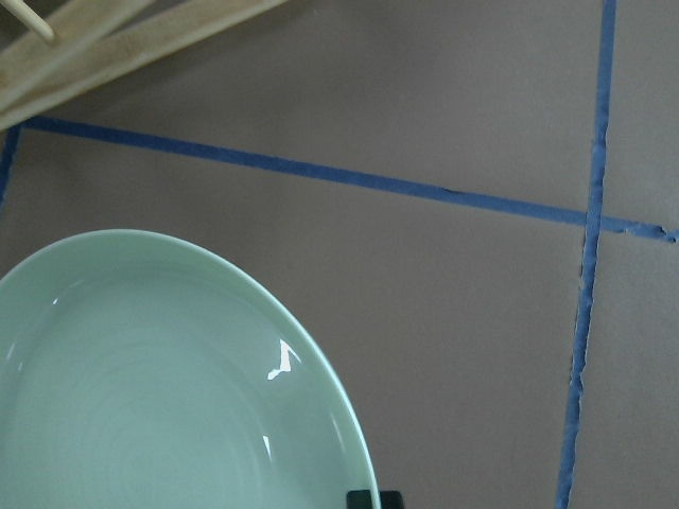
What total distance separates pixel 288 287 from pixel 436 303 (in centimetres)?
10.0

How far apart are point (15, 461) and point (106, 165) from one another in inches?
8.17

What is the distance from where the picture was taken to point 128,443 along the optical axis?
0.187 meters

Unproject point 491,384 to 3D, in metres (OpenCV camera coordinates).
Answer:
(0.099, 0.083, 0.324)

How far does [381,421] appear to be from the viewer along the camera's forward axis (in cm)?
31.9

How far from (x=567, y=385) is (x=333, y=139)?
0.747 feet

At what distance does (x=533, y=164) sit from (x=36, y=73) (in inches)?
12.67

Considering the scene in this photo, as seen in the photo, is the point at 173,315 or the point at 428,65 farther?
the point at 428,65

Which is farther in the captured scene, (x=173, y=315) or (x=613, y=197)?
(x=613, y=197)

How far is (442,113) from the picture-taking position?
1.146 ft

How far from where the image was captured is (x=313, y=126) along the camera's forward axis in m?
0.345

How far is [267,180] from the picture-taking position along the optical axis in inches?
13.38

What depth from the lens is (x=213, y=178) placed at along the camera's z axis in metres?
0.340

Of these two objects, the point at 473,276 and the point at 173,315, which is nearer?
the point at 173,315

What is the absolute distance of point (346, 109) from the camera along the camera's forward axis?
1.139 ft

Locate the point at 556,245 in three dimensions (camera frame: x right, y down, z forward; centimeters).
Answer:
(14.8, -0.8, 33.8)

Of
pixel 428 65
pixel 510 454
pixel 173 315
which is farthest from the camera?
pixel 428 65

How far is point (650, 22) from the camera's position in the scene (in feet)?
1.195

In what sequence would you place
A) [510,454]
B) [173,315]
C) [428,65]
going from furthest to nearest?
[428,65] > [510,454] > [173,315]

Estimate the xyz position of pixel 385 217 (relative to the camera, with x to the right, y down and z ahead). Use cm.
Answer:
(3.1, -2.7, 33.8)

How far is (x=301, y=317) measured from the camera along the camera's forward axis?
32.8 cm

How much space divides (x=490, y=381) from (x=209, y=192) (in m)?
0.227

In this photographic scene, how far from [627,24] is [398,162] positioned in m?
0.204
